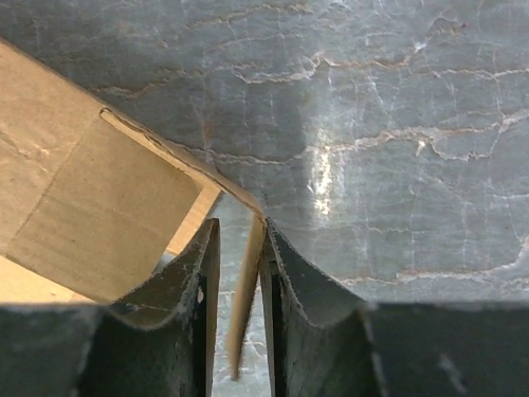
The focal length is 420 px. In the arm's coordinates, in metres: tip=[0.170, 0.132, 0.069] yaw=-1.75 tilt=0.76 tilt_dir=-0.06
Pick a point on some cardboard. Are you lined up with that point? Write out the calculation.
Cardboard: at (48, 198)
Spot straight below the gripper: (251, 201)
Gap right in the picture ≈ -0.052 m
Gap up in the picture ≈ 0.017 m
Picture right, in the arm's axes = (cos(yaw), sin(yaw)) = (cos(-1.75), sin(-1.75)) = (-0.178, -0.984)
Picture up, in the arm's axes = (-sin(yaw), cos(yaw)) = (0.984, -0.178)
Move = gap right × picture right + gap up × picture up = -0.052 × (-0.178, -0.984) + 0.017 × (0.984, -0.178) = (0.026, 0.048) m
Target = tip + move = (0.170, 0.132) + (0.026, 0.048) = (0.196, 0.180) m
Distance to move = √(0.026² + 0.048²) = 0.055 m
Lined up (within 0.02 m)? 0.055 ≥ 0.02, so no
